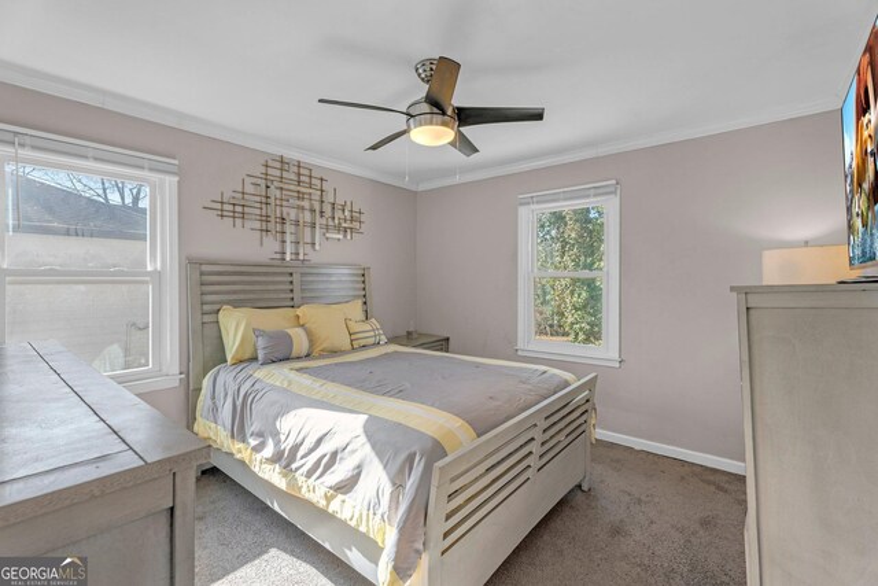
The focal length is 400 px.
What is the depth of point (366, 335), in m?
3.59
